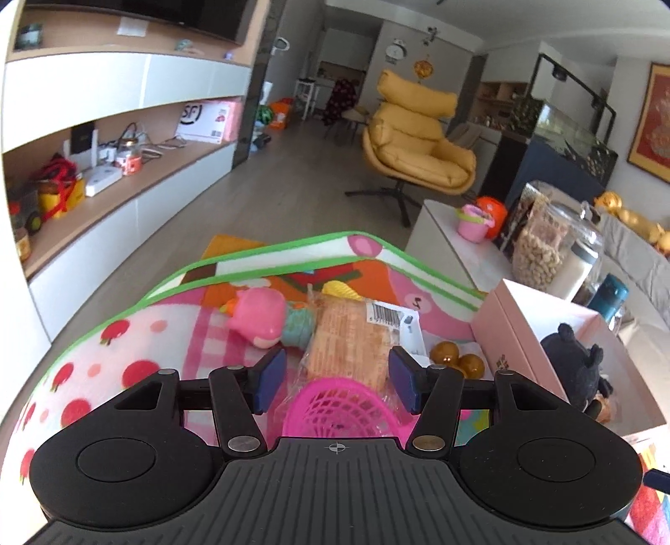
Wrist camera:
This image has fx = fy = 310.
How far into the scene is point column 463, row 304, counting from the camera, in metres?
0.364 metres
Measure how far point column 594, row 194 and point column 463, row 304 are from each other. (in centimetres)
264.1 centimetres
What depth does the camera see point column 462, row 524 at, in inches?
1.4 inches
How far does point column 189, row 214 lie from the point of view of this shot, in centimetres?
143.0 centimetres
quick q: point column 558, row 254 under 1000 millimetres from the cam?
yes
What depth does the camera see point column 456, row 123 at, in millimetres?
4722 millimetres
